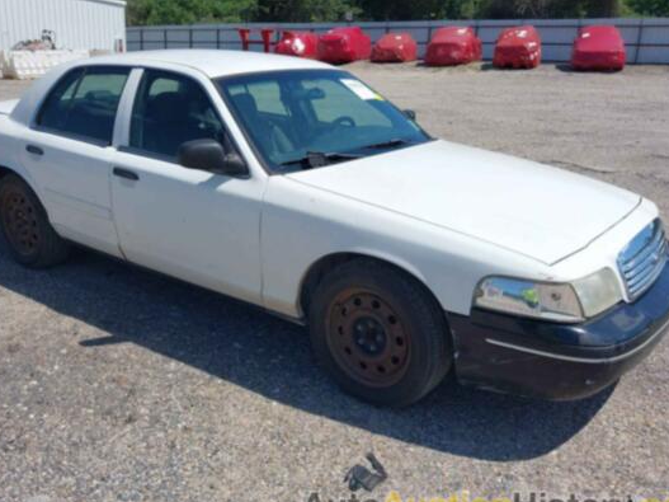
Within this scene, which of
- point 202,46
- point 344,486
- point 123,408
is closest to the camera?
point 344,486

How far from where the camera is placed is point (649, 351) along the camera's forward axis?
10.3ft

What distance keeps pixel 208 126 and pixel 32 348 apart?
164 centimetres

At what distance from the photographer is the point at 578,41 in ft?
81.7

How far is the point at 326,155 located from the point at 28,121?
243 cm

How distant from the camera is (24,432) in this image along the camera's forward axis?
3.20 m

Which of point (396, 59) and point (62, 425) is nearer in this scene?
point (62, 425)

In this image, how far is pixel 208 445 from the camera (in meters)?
3.12

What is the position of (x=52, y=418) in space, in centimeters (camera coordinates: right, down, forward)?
(-135, 80, 331)

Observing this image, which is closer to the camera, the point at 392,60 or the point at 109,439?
the point at 109,439

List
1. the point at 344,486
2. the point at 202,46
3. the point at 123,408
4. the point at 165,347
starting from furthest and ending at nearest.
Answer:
the point at 202,46 > the point at 165,347 > the point at 123,408 > the point at 344,486

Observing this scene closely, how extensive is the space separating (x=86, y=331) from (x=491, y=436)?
8.12 feet

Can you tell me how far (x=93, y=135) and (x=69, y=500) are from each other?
2464 mm

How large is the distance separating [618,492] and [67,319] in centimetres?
327

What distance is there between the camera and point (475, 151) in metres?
4.46

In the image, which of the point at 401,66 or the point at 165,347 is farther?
the point at 401,66

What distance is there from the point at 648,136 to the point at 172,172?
9806 millimetres

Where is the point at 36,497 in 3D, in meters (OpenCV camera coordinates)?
(-1.20, 0.99, 2.79)

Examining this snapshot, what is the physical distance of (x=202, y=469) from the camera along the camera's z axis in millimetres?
2965

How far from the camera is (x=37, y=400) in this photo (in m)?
3.46

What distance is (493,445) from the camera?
3.17 m

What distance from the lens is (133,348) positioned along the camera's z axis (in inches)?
157

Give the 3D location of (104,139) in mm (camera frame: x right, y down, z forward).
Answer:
(-1454, -707, 4358)
